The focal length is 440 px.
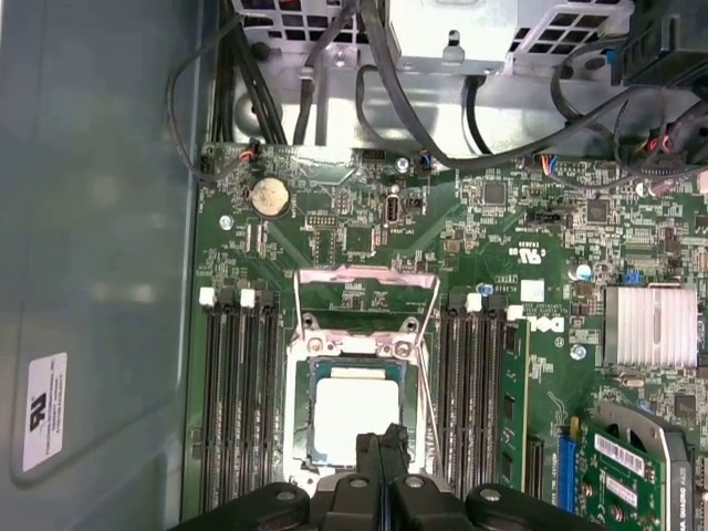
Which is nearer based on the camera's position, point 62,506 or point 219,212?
point 62,506

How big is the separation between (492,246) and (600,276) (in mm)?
63

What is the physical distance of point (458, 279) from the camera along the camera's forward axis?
241mm

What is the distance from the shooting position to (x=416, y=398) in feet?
0.773

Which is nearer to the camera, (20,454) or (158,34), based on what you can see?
(20,454)

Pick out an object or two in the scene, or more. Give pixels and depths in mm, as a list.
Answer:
- case wall (101, 278): 151 mm

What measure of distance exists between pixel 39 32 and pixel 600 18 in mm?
240

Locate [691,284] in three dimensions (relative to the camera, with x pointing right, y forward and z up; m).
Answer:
(0.191, 0.243, -0.007)

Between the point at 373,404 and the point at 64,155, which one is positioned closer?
the point at 64,155

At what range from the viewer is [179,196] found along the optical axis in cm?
22.0

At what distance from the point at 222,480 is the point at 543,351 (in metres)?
0.187

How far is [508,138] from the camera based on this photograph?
258mm

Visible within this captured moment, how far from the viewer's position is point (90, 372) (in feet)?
0.482

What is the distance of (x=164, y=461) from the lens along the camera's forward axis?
218 mm

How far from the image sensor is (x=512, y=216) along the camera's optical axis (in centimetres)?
24.3

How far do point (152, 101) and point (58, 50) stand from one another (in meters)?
0.062

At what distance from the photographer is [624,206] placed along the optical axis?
0.802 ft

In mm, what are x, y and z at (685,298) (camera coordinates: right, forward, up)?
(179, 234, -14)
